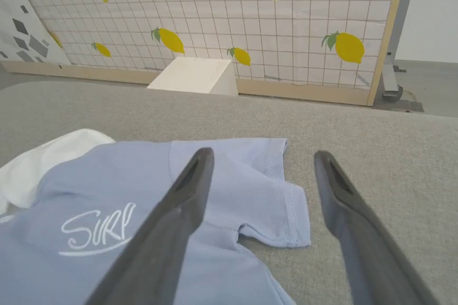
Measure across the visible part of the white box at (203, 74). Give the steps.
Physical size: about 24.9 cm
Edge pixels: (161, 72), (234, 77)
Apparent size = sqrt((234 - 161)^2 + (77 - 72)^2) = 73 px
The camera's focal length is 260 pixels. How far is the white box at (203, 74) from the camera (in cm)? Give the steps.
Distance from the camera = focal length * physical size / apparent size = 260 * 24.9 / 73 = 88.7 cm
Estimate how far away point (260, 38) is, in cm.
80.6
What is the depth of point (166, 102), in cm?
38.0
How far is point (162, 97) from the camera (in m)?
0.395
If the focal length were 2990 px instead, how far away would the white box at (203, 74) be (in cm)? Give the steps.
Distance from the camera = focal length * physical size / apparent size = 2990 * 24.9 / 73 = 1019.9 cm
